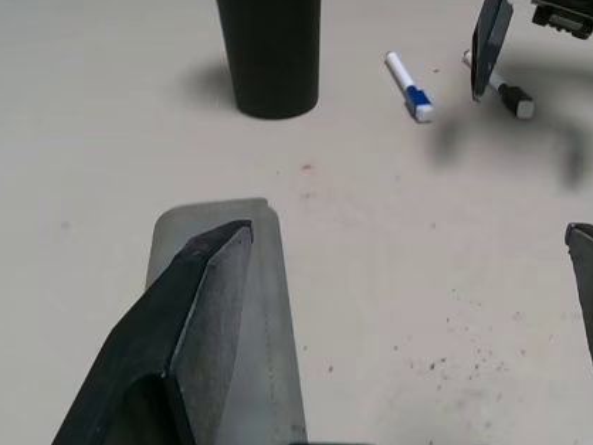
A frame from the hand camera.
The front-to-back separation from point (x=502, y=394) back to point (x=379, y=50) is 26.4 cm.
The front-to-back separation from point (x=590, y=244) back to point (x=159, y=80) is 34.0 cm.
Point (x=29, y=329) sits 25.0 cm from the camera.
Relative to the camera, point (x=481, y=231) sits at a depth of 27.6 cm.
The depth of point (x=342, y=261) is 26.7 cm.
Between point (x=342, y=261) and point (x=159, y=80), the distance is 25.4 cm.
